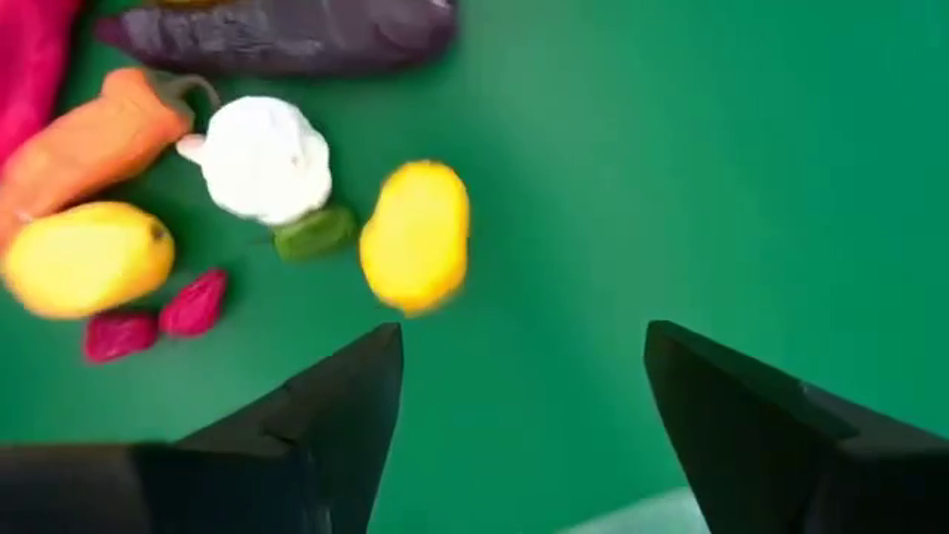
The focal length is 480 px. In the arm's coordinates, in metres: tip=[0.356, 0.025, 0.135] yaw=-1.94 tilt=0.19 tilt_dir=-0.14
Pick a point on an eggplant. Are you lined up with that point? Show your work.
Eggplant: at (283, 34)
Spot straight below the gripper: (507, 257)
Gap right in the picture ≈ -0.094 m
Gap up in the picture ≈ 0.098 m
Picture right, in the arm's axes = (cos(yaw), sin(yaw)) = (cos(-1.94), sin(-1.94)) = (-0.361, -0.933)
Picture up, in the arm's axes = (-sin(yaw), cos(yaw)) = (0.933, -0.361)
Move = gap right · picture right + gap up · picture up = -0.094 · (-0.361, -0.933) + 0.098 · (0.933, -0.361) = (0.125, 0.052) m
Goal = tip + move = (0.356, 0.025) + (0.125, 0.052) = (0.481, 0.077) m
Distance to move = √(0.125² + 0.052²) = 0.135 m
Lined up (within 0.02 m)? 0.135 ≥ 0.02, so no
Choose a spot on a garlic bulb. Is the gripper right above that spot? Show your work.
Garlic bulb: at (264, 159)
Spot straight below the gripper: (507, 257)
Gap right in the picture ≈ -0.104 m
Gap up in the picture ≈ 0.048 m
Picture right, in the arm's axes = (cos(yaw), sin(yaw)) = (cos(-1.94), sin(-1.94)) = (-0.361, -0.933)
Picture up, in the arm's axes = (-sin(yaw), cos(yaw)) = (0.933, -0.361)
Move = gap right · picture right + gap up · picture up = -0.104 · (-0.361, -0.933) + 0.048 · (0.933, -0.361) = (0.082, 0.080) m
Goal = tip + move = (0.356, 0.025) + (0.082, 0.080) = (0.438, 0.105) m
Distance to move = √(0.082² + 0.080²) = 0.115 m
Lined up (within 0.02 m)? 0.115 ≥ 0.02, so no
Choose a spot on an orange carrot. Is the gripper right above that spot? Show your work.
Orange carrot: at (94, 137)
Spot straight below the gripper: (507, 257)
Gap right in the picture ≈ -0.179 m
Gap up in the picture ≈ 0.057 m
Picture right, in the arm's axes = (cos(yaw), sin(yaw)) = (cos(-1.94), sin(-1.94)) = (-0.361, -0.933)
Picture up, in the arm's axes = (-sin(yaw), cos(yaw)) = (0.933, -0.361)
Move = gap right · picture right + gap up · picture up = -0.179 · (-0.361, -0.933) + 0.057 · (0.933, -0.361) = (0.118, 0.146) m
Goal = tip + move = (0.356, 0.025) + (0.118, 0.146) = (0.474, 0.171) m
Distance to move = √(0.118² + 0.146²) = 0.188 m
Lined up (within 0.02 m)? 0.188 ≥ 0.02, so no
